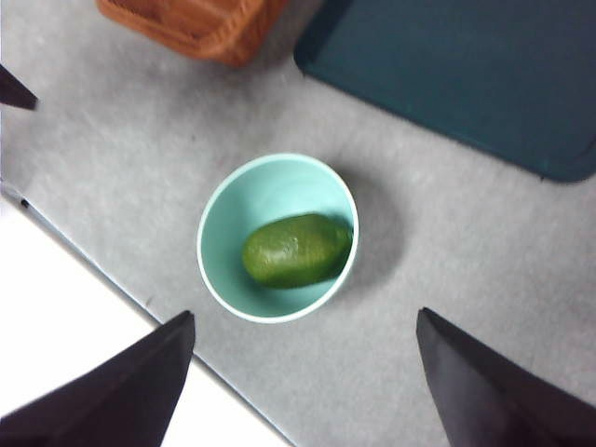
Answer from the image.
remaining gripper advance to the bowl located at (x=219, y=224) in centimeters? Digits only.
19.5
Side of the bowl located at (x=219, y=224) with respect to the end effector: left or right?
left
